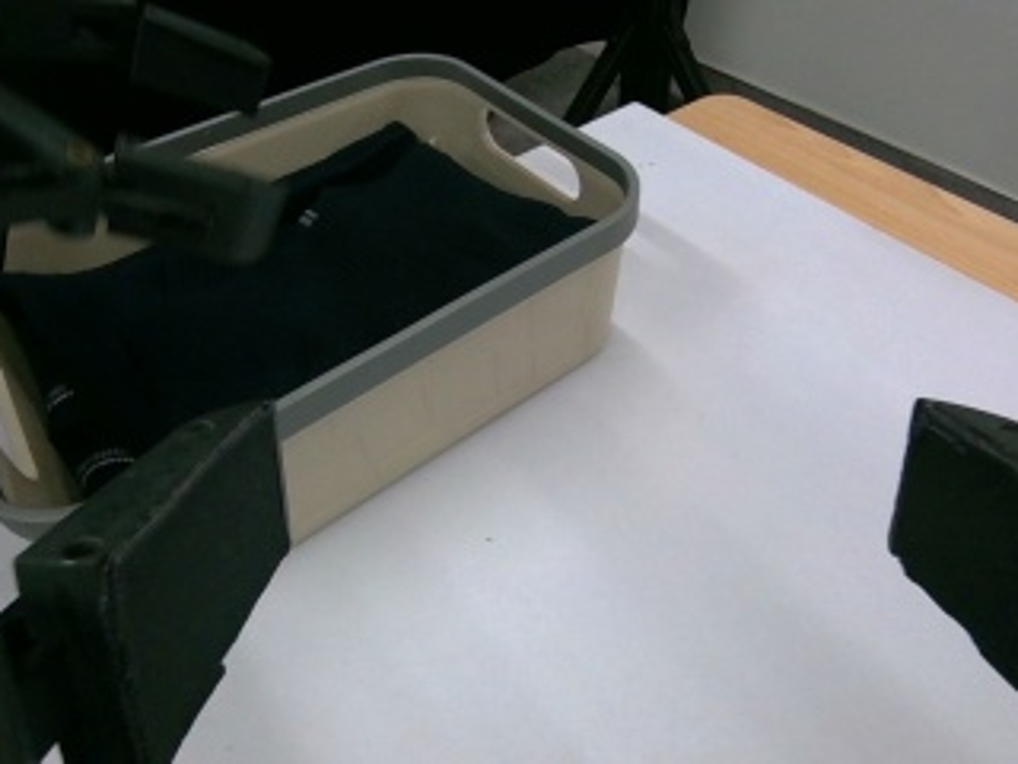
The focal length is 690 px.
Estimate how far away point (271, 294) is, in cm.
32.0
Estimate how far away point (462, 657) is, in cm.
25.2
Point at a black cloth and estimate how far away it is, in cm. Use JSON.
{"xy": [163, 335], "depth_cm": 29.8}
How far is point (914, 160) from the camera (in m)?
1.373
